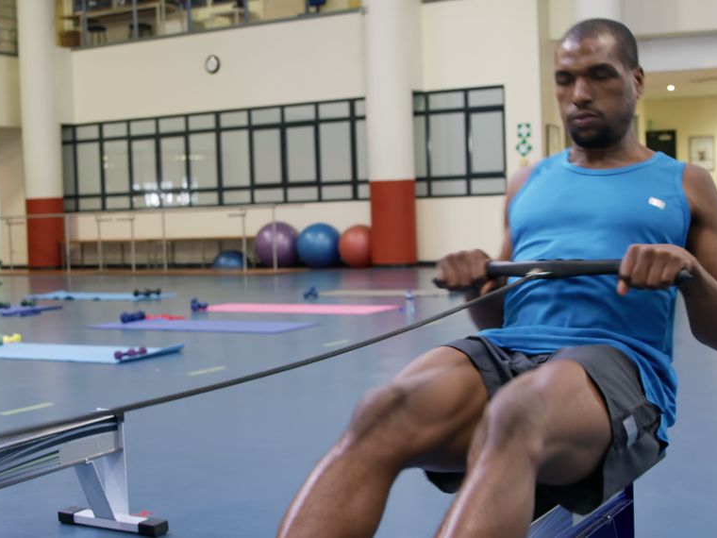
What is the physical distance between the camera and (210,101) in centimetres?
1570

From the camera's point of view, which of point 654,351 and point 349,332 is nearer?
point 654,351

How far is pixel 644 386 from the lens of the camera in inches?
72.2

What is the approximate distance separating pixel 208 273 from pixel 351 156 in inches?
105

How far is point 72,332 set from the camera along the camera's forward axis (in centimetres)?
693

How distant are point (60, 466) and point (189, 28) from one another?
14.5m

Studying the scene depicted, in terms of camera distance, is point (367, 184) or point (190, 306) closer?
point (190, 306)

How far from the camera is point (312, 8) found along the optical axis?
1512cm

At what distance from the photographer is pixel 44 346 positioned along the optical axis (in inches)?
238

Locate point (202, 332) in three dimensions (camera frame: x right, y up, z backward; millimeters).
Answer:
(-982, -401, -6665)

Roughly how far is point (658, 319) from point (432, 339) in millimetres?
3942

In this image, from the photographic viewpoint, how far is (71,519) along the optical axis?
98.7 inches

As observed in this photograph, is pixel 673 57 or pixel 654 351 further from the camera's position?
pixel 673 57

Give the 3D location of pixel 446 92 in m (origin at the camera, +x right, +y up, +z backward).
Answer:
(1.17, 2.35, -14.23)

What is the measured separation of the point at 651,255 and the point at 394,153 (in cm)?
1236

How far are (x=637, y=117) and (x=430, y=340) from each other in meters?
13.8

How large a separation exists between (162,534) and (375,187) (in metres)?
11.8

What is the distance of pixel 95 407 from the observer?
4006 millimetres

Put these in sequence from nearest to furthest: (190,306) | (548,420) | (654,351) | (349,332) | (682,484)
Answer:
(548,420), (654,351), (682,484), (349,332), (190,306)

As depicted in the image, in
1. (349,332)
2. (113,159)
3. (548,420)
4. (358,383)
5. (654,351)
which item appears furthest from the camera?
(113,159)

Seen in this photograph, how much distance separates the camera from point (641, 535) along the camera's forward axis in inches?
91.2

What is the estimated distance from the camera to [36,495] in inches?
109

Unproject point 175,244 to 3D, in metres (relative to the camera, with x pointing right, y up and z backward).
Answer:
(-2.82, 0.37, -16.24)
